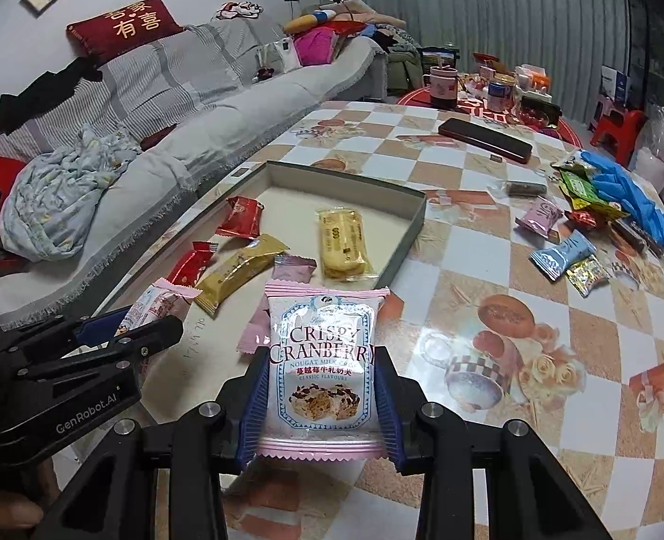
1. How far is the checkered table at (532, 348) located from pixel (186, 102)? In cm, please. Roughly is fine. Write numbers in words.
one hundred sixty-nine centimetres
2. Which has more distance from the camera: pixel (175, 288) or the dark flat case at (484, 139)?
the dark flat case at (484, 139)
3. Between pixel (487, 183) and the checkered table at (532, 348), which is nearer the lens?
the checkered table at (532, 348)
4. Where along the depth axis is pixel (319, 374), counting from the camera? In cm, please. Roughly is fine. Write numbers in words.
ten centimetres
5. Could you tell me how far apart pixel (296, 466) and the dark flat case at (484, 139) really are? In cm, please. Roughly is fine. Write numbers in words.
forty-nine centimetres
